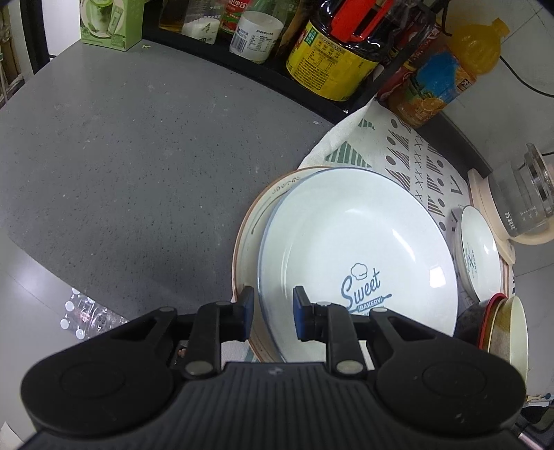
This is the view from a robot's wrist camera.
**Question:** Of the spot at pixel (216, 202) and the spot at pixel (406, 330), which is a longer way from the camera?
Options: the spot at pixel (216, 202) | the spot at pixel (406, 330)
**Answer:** the spot at pixel (216, 202)

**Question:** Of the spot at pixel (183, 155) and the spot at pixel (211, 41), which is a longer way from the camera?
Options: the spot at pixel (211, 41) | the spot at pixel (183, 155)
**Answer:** the spot at pixel (211, 41)

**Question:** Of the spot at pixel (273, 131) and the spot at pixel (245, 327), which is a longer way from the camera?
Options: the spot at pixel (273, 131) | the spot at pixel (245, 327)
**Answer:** the spot at pixel (273, 131)

